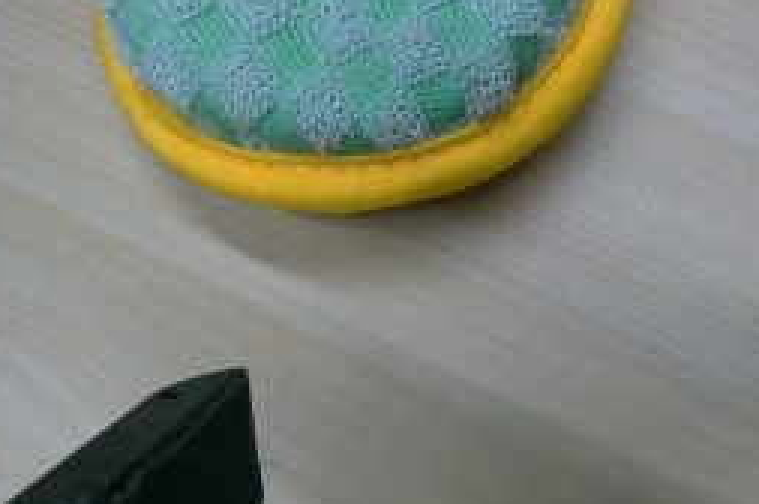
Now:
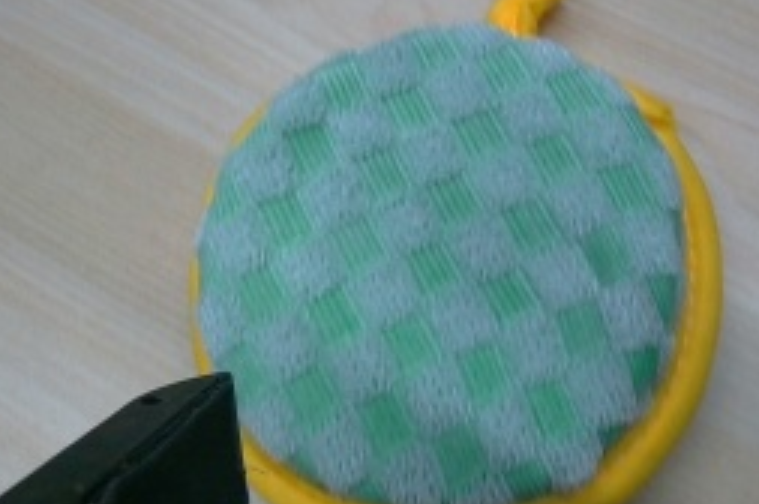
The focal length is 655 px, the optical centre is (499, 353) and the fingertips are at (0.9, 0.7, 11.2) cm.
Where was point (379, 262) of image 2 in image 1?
out of view
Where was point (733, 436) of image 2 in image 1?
[656, 103]
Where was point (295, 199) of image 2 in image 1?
out of view
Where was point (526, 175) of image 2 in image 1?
out of view
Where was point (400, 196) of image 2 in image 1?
out of view
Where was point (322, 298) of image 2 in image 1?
out of view
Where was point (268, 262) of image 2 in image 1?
out of view
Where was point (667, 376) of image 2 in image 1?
[582, 11]
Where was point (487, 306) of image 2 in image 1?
out of view
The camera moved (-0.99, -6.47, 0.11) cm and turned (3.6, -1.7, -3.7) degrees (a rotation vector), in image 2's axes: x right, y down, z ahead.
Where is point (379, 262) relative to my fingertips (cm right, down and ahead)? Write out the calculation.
Match in image 1: out of view, so can't triangulate
Depth by eye: about 13.1 cm
Right of the camera = (x - centre x) * depth / focal length = (379 - 499) * 13.1 / 655 = -2.4 cm
Down from the camera = (y - centre y) * depth / focal length = (262 - 353) * 13.1 / 655 = -1.8 cm
From the fingertips = (right, down, depth) - fingertips = (-2.4, -1.8, 13.1) - (0.9, 0.7, 11.2) = (-3.3, -2.5, 1.9) cm
Between the fingers? no
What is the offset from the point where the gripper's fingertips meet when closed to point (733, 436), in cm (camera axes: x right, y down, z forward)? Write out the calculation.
Match in image 1: (656, 103)
Lens distortion: small
Without the rotation = (656, 103) rotated by (-3.6, 1.7, 3.7) degrees = (687, 158)
Parallax in y = 158 - 436 = -278 px
Pixels from centre = 158 - 353 = -195 px
Depth = (focal length * move down - pixels from centre * move ahead) / parallax = (655 * (-6.47) - (-195) * 0.11) / (-278) = (-4237.85 - (-21.45)) / (-278) = -4216.4 / (-278) = 15.2 cm
Right of the camera = (x - centre x) * depth / focal length = (733 - 499) * 15.2 / 655 = 5.4 cm
Down from the camera = (y - centre y) * depth / focal length = (436 - 353) * 15.2 / 655 = 1.9 cm
From the fingertips = (right, down, depth) - fingertips = (5.4, 1.9, 15.2) - (0.9, 0.7, 11.2) = (4.5, 1.2, 4.0) cm
Between the fingers? no
